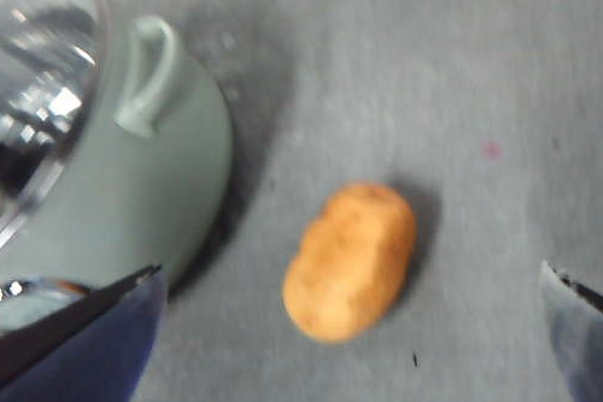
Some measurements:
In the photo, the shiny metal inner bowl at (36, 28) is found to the left of the gripper.
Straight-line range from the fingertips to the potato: 15.2 cm.
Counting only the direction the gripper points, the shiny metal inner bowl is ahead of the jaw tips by 29.7 cm.
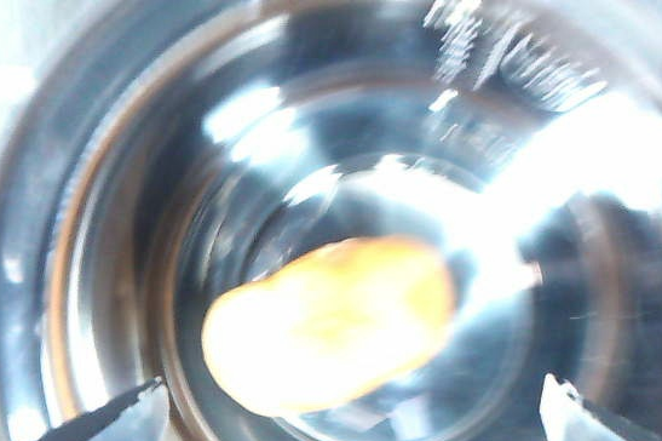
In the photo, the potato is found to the left of the gripper.
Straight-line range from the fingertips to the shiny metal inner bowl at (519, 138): 12.9 cm.
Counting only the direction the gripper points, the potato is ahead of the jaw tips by 5.1 cm.
